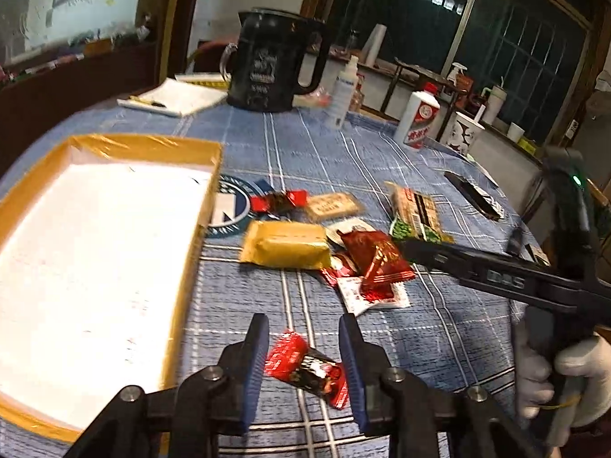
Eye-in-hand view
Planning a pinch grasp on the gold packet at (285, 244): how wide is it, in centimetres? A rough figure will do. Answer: ~4 cm
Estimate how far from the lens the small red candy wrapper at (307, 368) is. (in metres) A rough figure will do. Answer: ~0.18 m
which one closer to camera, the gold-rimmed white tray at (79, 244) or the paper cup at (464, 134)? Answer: The gold-rimmed white tray
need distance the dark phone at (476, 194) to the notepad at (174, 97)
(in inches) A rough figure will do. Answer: ~28 in
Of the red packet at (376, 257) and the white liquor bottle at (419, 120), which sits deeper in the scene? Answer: The white liquor bottle
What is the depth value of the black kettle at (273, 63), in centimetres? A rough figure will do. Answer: ~46 cm
